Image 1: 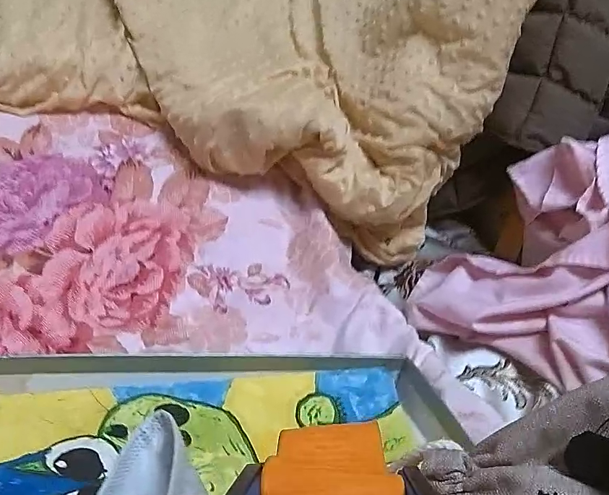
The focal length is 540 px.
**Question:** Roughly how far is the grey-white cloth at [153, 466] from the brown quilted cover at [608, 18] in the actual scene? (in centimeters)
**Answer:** 69.7 centimeters

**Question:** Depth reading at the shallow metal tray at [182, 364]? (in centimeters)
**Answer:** 39.2 centimeters

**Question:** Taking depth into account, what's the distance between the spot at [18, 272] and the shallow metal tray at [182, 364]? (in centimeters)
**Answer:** 18.2 centimeters

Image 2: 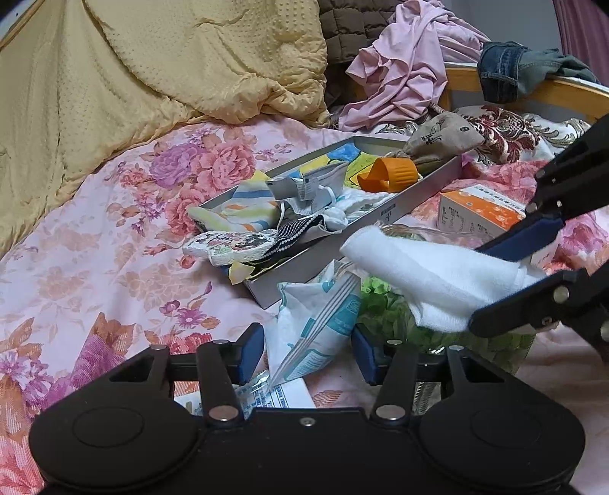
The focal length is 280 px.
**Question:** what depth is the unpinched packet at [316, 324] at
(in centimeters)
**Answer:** 14.0 centimeters

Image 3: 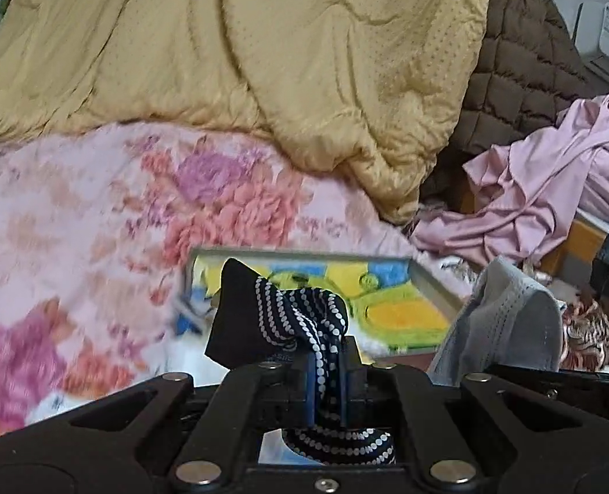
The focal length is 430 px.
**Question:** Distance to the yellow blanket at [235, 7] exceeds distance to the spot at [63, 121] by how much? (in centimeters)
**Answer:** 20.3 centimeters

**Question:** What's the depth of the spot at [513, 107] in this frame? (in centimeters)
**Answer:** 84.1 centimeters

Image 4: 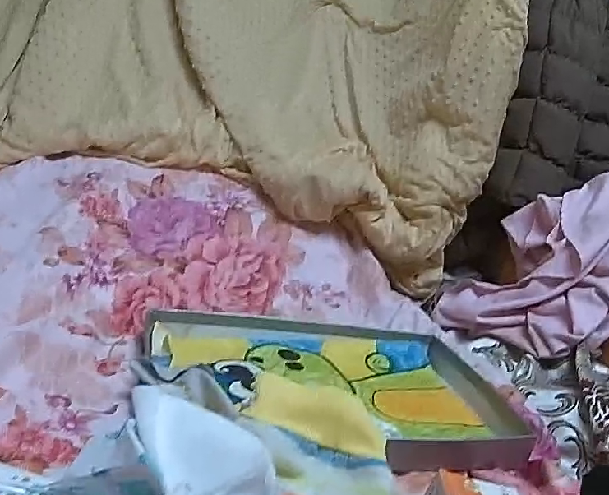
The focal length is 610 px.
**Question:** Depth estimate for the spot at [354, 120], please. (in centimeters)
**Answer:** 110.7 centimeters

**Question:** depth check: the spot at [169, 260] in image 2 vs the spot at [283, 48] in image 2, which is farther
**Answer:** the spot at [283, 48] in image 2

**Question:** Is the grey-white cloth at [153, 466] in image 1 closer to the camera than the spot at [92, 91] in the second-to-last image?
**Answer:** yes

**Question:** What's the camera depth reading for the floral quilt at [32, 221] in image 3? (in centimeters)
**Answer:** 46.9 centimeters

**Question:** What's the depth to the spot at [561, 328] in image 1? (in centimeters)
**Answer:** 43.0 centimeters

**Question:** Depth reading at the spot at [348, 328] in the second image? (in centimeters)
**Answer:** 14.0 centimeters

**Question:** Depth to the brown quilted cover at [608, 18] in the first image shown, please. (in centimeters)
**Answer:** 56.9 centimeters

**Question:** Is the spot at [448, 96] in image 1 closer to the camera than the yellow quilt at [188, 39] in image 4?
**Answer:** yes

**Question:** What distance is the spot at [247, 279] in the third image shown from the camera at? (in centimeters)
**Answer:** 18.2 centimeters

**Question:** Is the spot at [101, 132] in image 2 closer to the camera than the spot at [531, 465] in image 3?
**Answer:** no

